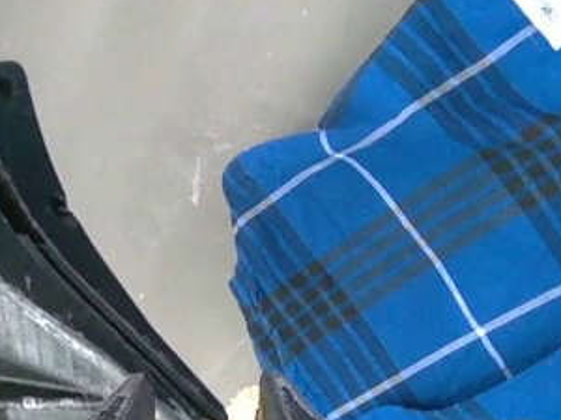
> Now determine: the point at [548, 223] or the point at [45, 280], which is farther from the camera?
I think the point at [548, 223].
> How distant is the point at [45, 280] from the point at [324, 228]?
The distance is about 207 mm.
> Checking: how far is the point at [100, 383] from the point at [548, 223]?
It comes to 224 mm.
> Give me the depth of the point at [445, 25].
About 329 mm.
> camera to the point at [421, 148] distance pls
Its depth is about 329 mm.
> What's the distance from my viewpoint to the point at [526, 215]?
I'd estimate 325 mm.
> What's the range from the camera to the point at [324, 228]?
About 355 mm.
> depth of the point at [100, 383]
161 mm, roughly.
